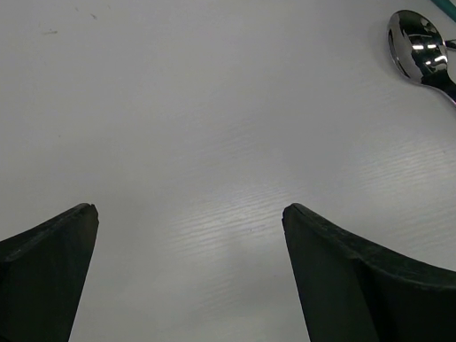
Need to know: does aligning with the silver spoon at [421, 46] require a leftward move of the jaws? no
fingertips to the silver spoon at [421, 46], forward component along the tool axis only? 158 millimeters
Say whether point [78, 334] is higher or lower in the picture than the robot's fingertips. lower
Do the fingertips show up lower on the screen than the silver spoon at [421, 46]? yes
